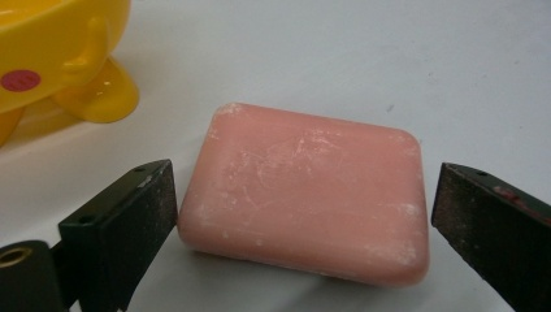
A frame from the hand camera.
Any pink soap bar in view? Yes
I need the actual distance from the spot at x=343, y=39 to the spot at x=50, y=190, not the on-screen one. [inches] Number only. 6.5
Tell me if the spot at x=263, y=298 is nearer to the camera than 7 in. Yes
